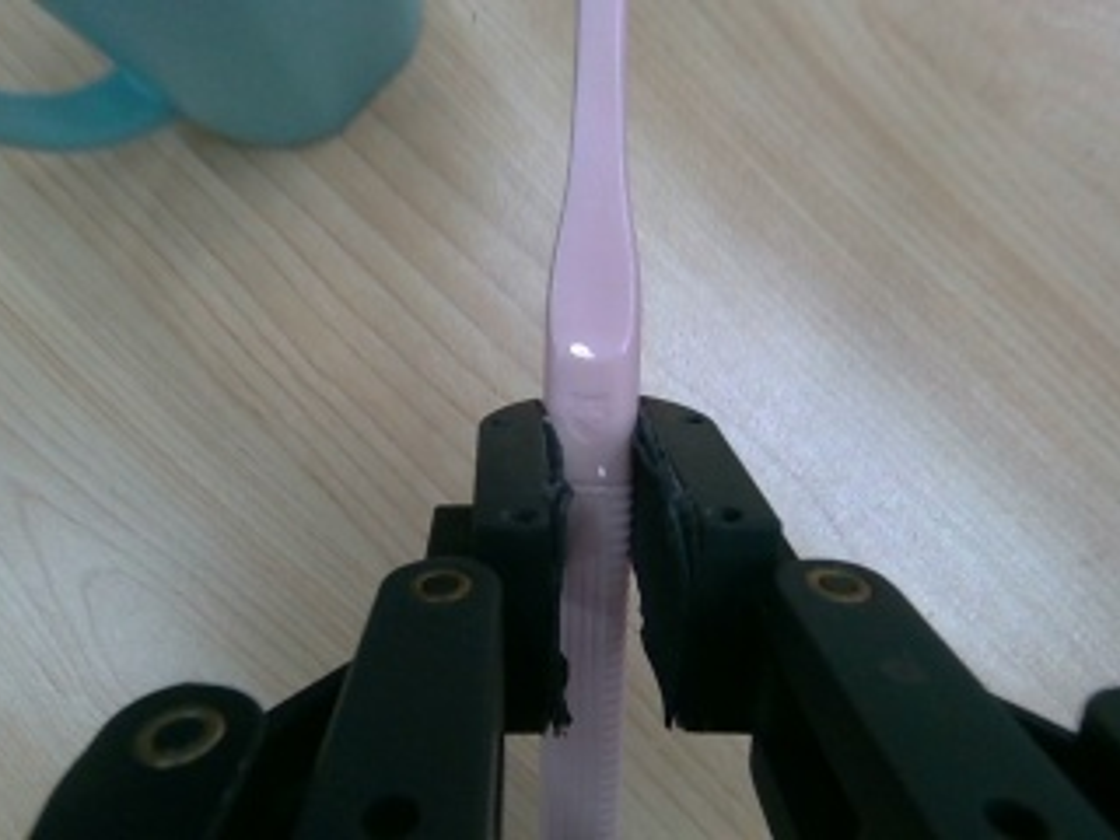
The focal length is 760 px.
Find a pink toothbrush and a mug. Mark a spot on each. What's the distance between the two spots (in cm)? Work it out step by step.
Pink toothbrush: at (593, 271), depth ~ 9.7 cm
Mug: at (264, 68), depth ~ 15.6 cm
Difference in the image plane ~ 8.2 cm
Depth difference = 15.6 - 9.7 = 5.9 cm
Distance = sqrt(difference in the image plane**2 + depth difference**2) = sqrt(8.2**2 + 5.9**2) = 10.1 cm
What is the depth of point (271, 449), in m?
0.188
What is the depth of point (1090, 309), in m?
0.177
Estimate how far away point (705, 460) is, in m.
0.088
